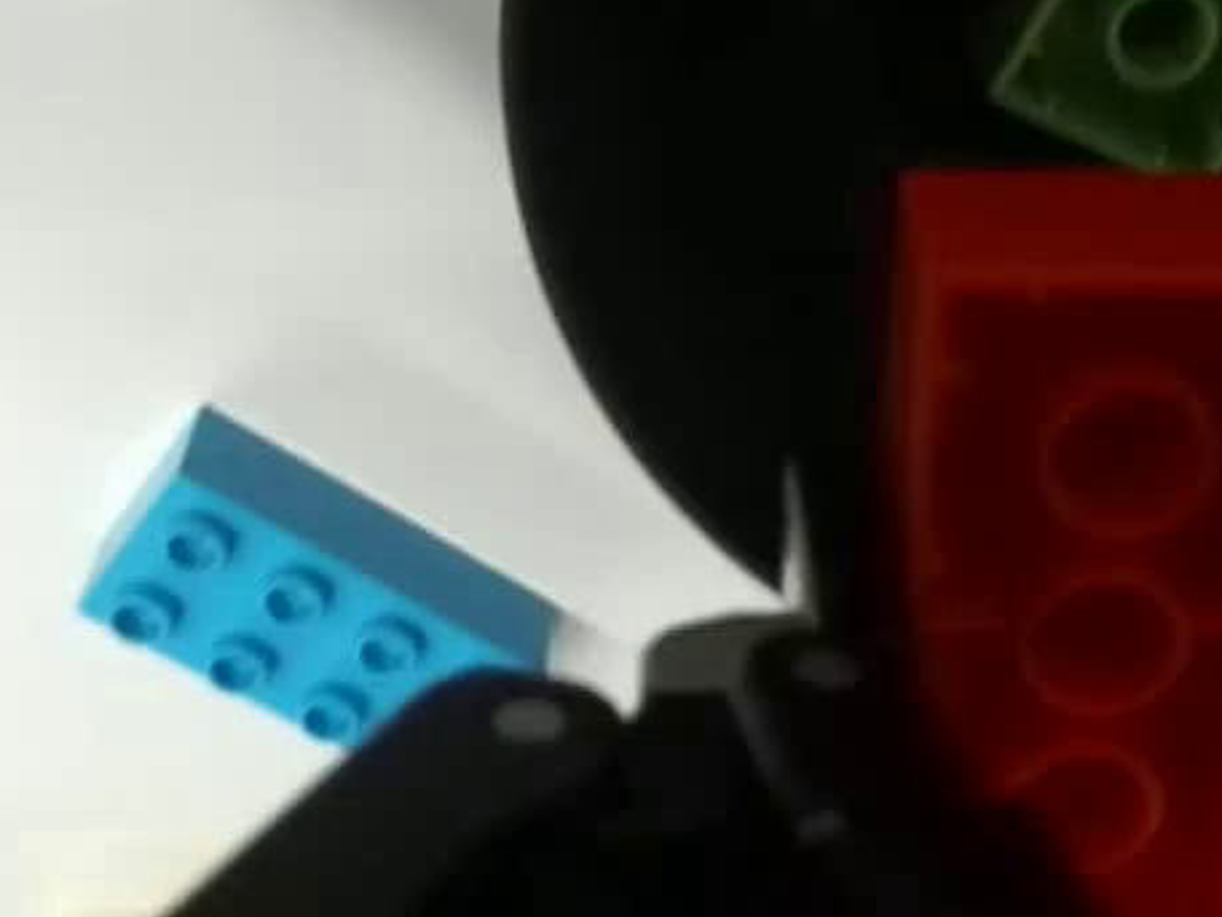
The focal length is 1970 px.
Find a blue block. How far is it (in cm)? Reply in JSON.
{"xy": [282, 583], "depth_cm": 29.4}
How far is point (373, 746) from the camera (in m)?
0.116
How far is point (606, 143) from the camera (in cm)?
22.8
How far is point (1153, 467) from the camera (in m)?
0.136
